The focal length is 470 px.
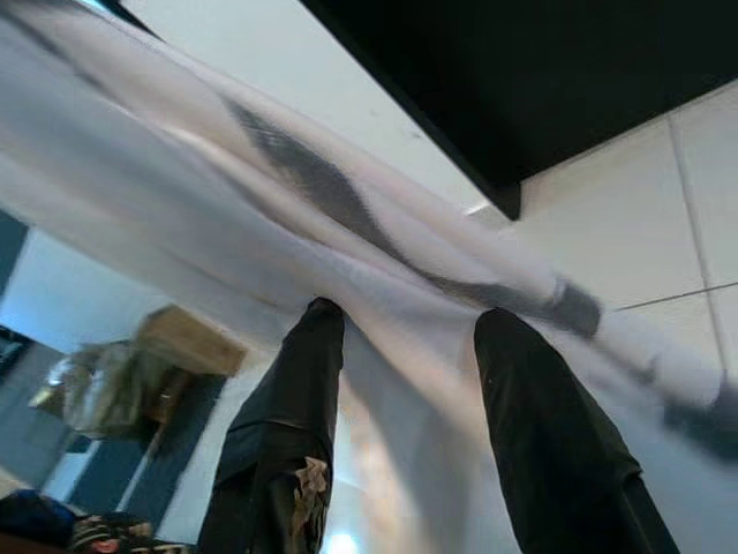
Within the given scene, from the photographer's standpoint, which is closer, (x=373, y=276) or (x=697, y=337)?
(x=373, y=276)

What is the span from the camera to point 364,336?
0.107m

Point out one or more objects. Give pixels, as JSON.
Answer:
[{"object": "white cloth", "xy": [287, 219]}]

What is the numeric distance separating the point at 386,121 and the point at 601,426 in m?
1.015

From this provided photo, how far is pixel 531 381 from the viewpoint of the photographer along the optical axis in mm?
79

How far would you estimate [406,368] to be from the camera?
0.352 ft

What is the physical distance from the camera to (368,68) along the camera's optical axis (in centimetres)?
93.6

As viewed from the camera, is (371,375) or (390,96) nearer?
(371,375)

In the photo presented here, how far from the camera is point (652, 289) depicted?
33.36 inches

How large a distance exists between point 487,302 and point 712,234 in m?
0.917

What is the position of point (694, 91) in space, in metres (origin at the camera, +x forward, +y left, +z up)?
(0.920, -0.644, 0.349)

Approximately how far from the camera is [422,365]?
0.105m

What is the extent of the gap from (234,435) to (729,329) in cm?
90.2

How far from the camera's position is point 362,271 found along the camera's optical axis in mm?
112

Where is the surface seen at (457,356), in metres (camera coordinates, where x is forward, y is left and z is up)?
(0.104, -0.020, -0.019)

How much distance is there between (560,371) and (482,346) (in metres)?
0.019

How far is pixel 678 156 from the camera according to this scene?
911 millimetres
